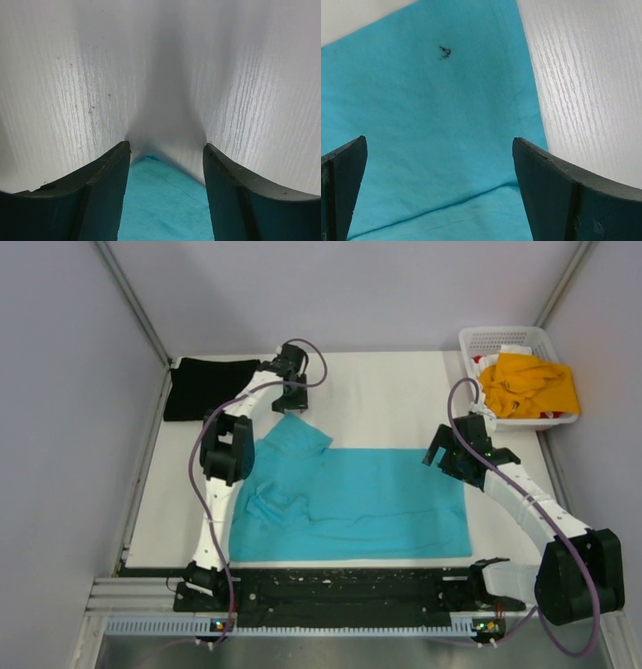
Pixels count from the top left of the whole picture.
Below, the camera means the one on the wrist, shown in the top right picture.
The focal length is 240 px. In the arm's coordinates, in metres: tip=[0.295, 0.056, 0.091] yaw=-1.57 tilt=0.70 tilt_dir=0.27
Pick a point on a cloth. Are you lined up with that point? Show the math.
Cloth: pixel (420, 102)
Where the gripper would land if it went straight down: (458, 115)
Offset right in the picture: about -0.036 m
Offset up in the picture: about 0.011 m
Picture right, in the arm's axes = (cos(yaw), sin(yaw)) = (cos(-1.57), sin(-1.57)) = (0.001, -1.000)
Picture up, in the arm's axes = (-sin(yaw), cos(yaw)) = (1.000, 0.001)
Move = offset right * picture right + offset up * picture up = -0.036 * (0.001, -1.000) + 0.011 * (1.000, 0.001) = (0.011, 0.036) m
Target = tip + move = (0.295, 0.056) + (0.011, 0.036) = (0.306, 0.092) m
Length of the move = sqrt(0.011^2 + 0.036^2) = 0.038 m
Lined up (within 0.02 m)? 0.038 >= 0.02, so no
